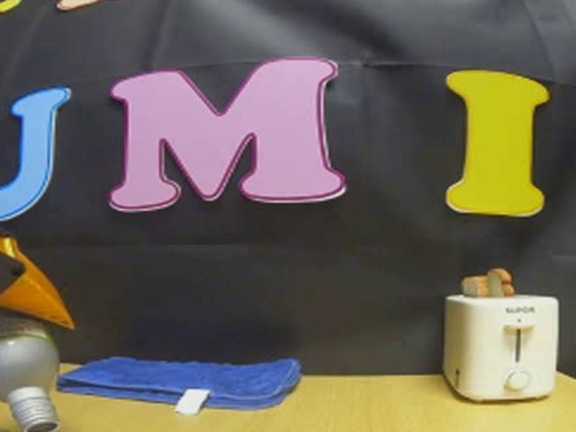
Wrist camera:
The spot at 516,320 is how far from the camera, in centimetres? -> approx. 41.7 cm
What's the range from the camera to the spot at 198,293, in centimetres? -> approx. 65.5 cm
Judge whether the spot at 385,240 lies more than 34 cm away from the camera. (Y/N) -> Y
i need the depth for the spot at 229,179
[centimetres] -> approx. 64.7 cm
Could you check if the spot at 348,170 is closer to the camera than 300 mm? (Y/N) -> N
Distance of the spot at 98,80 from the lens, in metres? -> approx. 0.685 m
